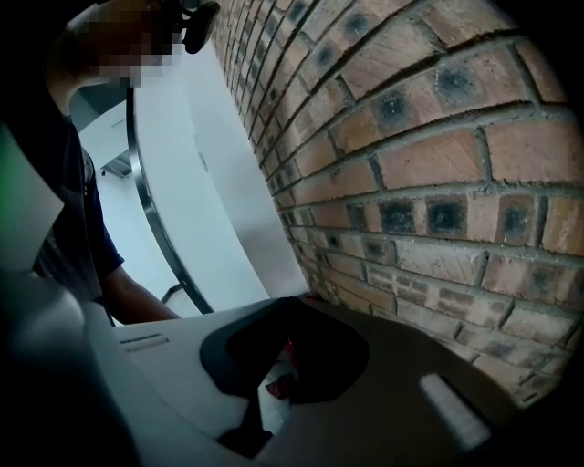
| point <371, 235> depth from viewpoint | 205 mm |
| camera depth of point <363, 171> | 171 mm |
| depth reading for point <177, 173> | 514 mm |
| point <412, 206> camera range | 131 mm |
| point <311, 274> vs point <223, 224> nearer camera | point <311, 274> |
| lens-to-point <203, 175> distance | 560 mm |
